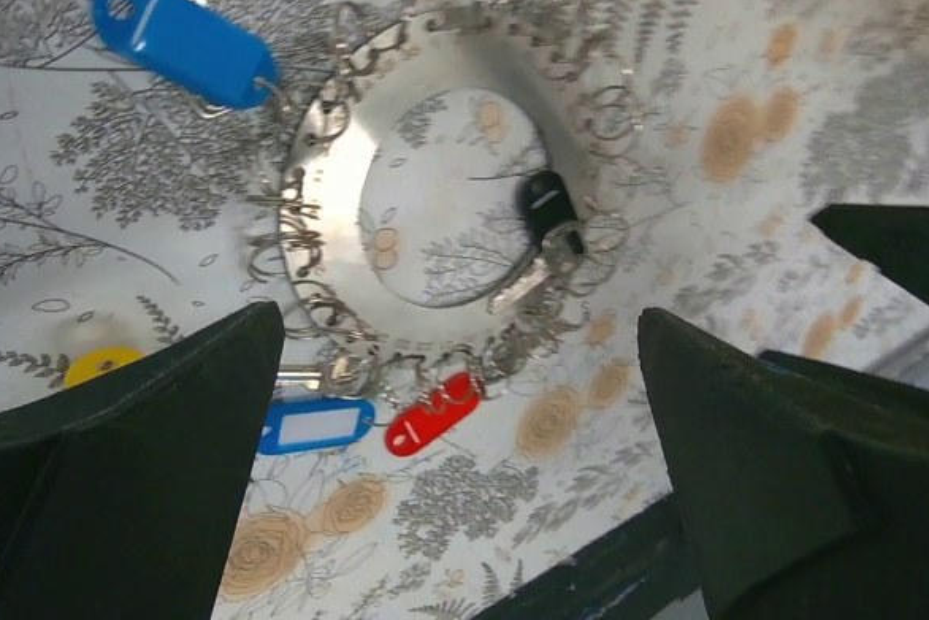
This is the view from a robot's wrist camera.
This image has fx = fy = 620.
<question>Please estimate how far the small blue tag located at (x=146, y=21) lies ahead of the gripper tips along its pointing axis.
[a] 1.8 inches
[b] 2.6 inches</question>
<answer>b</answer>
<question>Along the gripper's pointing direction, would the red tag located at (x=420, y=422) lie beyond a 3 inches advance?
[a] No
[b] Yes</question>
<answer>a</answer>
<question>Is the robot's tool lined up with the red tag located at (x=420, y=422), allowing 2 inches of error?
[a] No
[b] Yes</question>
<answer>a</answer>
<question>In this picture, the small blue tag located at (x=146, y=21) is left of the gripper or right?
[a] left
[b] right</question>
<answer>a</answer>
